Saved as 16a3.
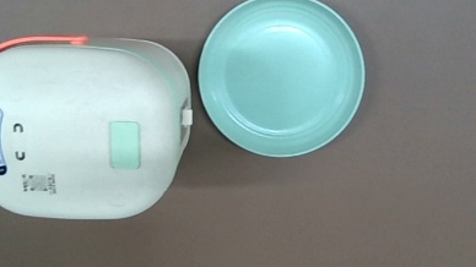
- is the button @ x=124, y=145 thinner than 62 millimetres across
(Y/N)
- Y
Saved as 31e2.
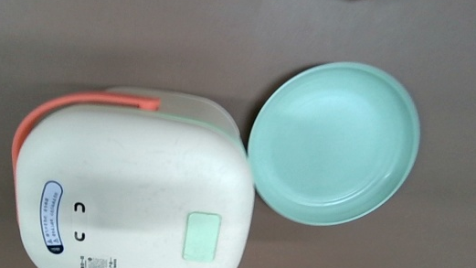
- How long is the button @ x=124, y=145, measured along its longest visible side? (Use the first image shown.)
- 44 millimetres
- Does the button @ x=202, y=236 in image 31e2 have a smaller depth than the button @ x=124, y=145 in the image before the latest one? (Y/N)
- Y
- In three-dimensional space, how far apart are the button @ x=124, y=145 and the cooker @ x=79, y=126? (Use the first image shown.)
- 42 millimetres
